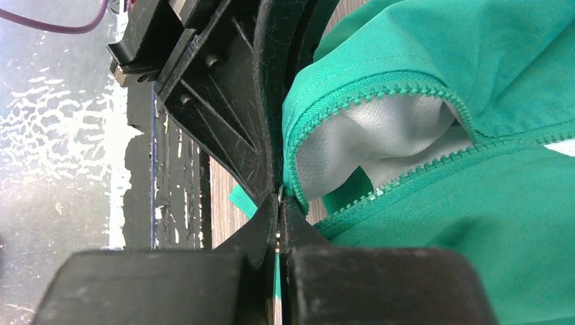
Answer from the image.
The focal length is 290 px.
Input: Is the zipper teeth located at (410, 88) at a distance of less than 40 millimetres from the tips of the gripper fingers?
Output: No
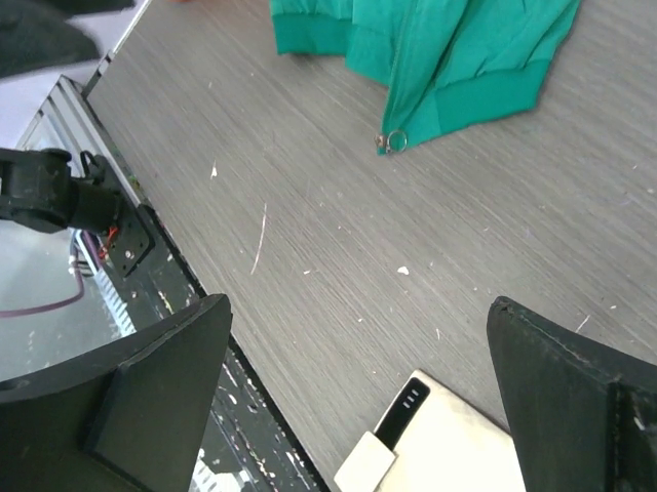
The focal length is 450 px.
Input: Is the jacket located at (458, 53) at a distance of less than 500 millimetres from the tips of the gripper fingers?
Output: Yes
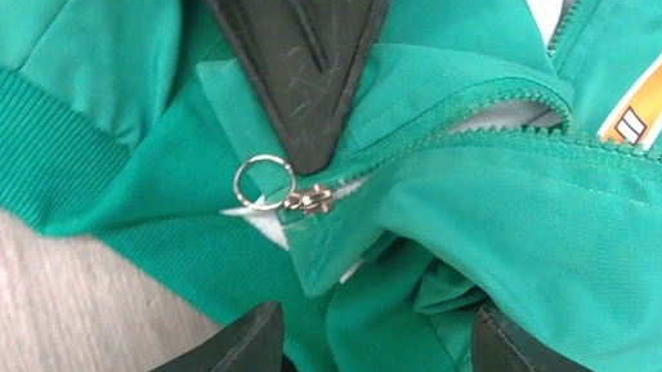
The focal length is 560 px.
Input: Is the fabric located at (609, 220) at a distance of less than 200 millimetres from the tips of the gripper fingers?
Output: Yes
